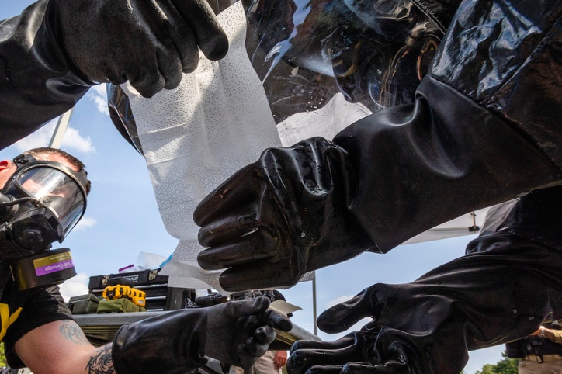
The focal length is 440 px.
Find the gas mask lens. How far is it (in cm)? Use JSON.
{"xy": [54, 194], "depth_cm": 87.3}
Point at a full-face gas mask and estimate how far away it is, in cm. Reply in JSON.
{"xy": [36, 218], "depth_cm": 81.2}
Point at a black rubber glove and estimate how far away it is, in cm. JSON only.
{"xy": [364, 188], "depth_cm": 44.5}
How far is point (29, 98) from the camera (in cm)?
43.8
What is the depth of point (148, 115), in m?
0.722
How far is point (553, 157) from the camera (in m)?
0.387
